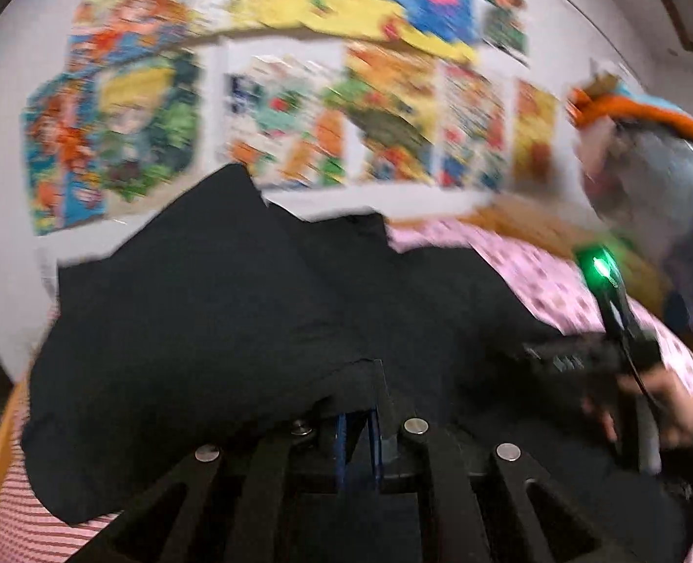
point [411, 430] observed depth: 7cm
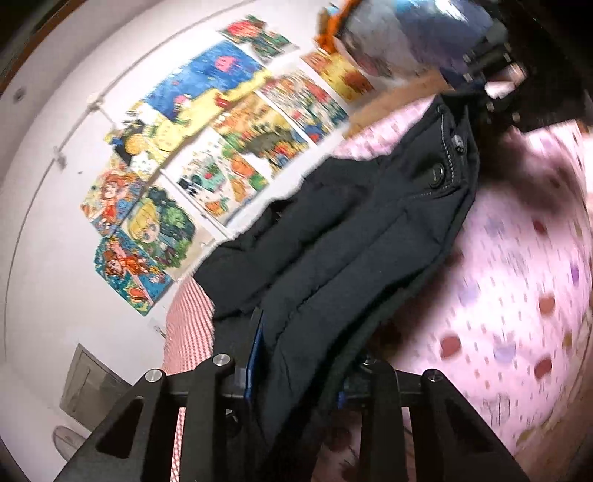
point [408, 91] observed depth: 53cm
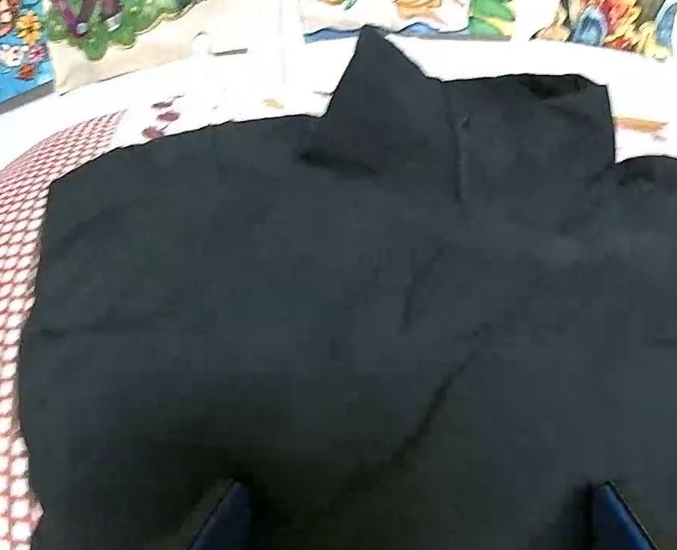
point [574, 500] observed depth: 11cm
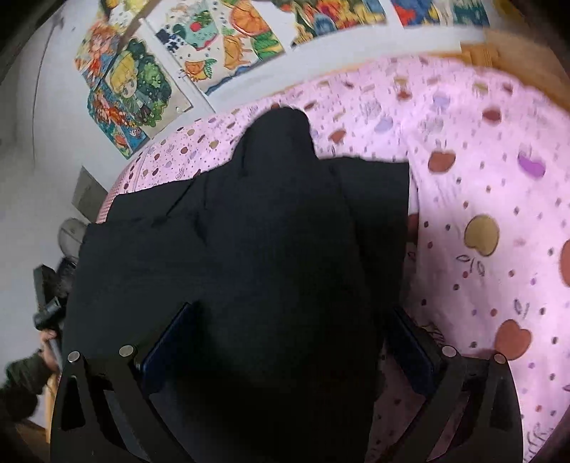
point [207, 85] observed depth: 45cm
